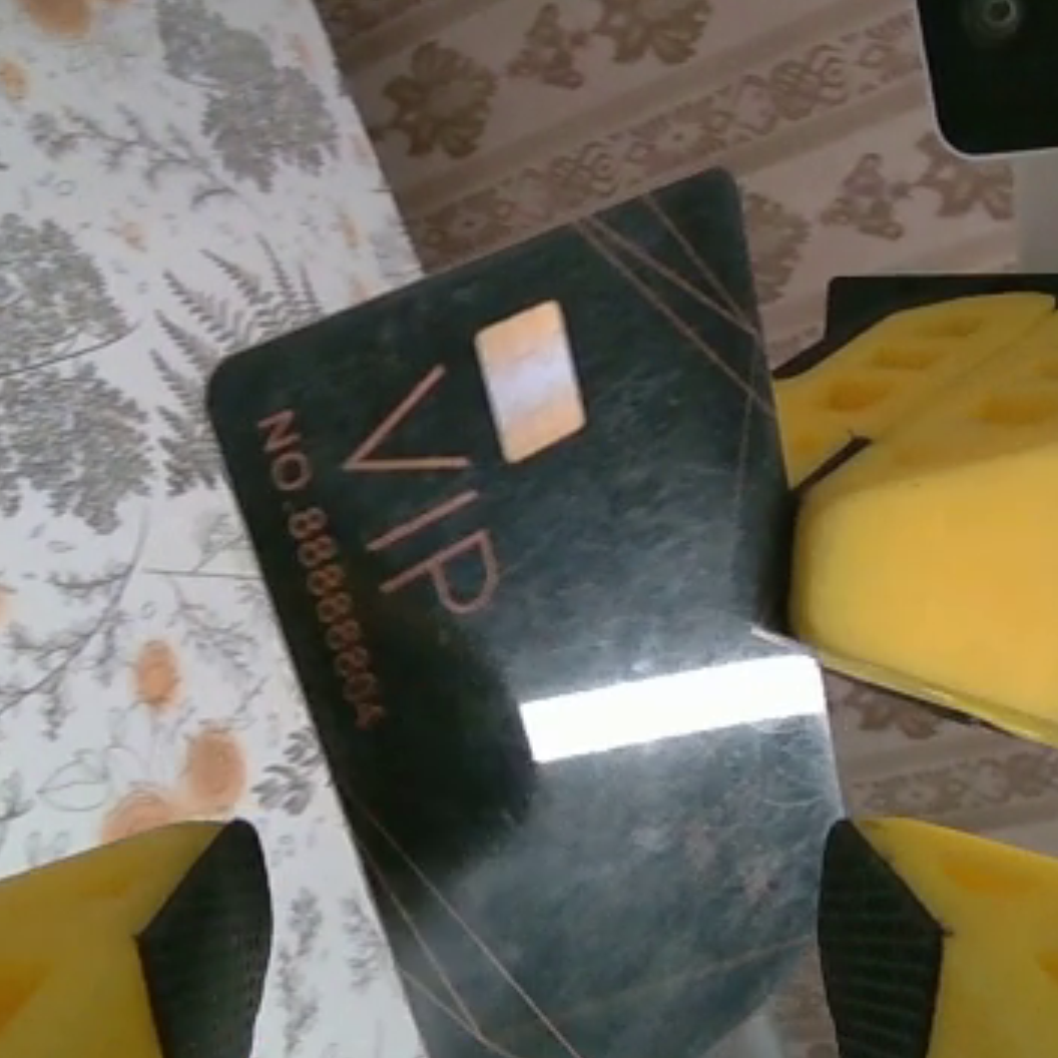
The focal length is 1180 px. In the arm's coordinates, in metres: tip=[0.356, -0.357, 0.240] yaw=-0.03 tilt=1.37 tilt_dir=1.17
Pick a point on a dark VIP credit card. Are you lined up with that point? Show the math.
Dark VIP credit card: at (506, 473)
Where the gripper would land if lowered straight down: (510, 879)
Gap right in the picture ≈ -0.022 m
Gap up in the picture ≈ 0.022 m
Picture right, in the arm's axes = (cos(yaw), sin(yaw)) = (cos(-0.03), sin(-0.03)) = (1.000, -0.030)
Picture up, in the arm's axes = (-sin(yaw), cos(yaw)) = (0.030, 1.000)
Move = gap right · picture right + gap up · picture up = -0.022 · (1.000, -0.030) + 0.022 · (0.030, 1.000) = (-0.021, 0.023) m
Goal = tip + move = (0.356, -0.357) + (-0.021, 0.023) = (0.335, -0.334) m
Distance to move = √((-0.021)² + 0.023²) = 0.031 m
Lined up (within 0.02 m)? 0.031 ≥ 0.02, so no
